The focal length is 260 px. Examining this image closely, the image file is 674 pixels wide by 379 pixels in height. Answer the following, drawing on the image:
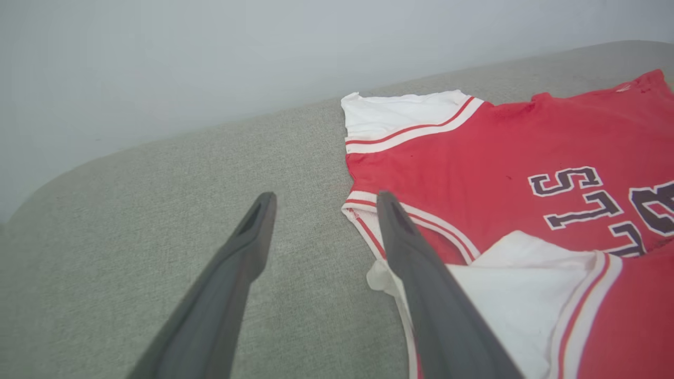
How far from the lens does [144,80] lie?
1.335ft

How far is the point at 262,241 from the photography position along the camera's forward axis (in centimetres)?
8.6

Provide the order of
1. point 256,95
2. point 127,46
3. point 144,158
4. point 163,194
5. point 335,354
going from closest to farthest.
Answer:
1. point 335,354
2. point 163,194
3. point 144,158
4. point 127,46
5. point 256,95

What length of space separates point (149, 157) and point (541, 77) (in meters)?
0.54

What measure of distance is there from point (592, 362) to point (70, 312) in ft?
1.17

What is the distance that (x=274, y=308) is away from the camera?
6.97 inches

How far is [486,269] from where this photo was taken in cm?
17.1

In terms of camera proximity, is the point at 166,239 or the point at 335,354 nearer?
the point at 335,354

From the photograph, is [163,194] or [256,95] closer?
[163,194]

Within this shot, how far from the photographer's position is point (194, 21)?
1.219 ft

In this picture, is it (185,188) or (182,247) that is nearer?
(182,247)

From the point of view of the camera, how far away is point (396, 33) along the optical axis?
0.47m

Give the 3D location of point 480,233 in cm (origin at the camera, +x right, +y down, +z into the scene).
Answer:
(11.2, 4.2, 20.0)

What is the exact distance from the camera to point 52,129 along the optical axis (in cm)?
41.6

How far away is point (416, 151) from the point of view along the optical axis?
10.29 inches

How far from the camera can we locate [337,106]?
35.0 centimetres

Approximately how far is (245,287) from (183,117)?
0.49 m

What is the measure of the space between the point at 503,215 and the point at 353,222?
12.4 cm

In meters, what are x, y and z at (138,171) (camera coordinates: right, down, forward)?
(-0.230, -0.011, 0.292)

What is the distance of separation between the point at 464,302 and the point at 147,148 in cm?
39.7

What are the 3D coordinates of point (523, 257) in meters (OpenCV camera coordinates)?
(0.127, 0.053, 0.173)

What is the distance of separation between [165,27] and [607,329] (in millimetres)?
568

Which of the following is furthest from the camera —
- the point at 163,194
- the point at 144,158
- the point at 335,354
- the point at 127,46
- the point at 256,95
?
the point at 256,95
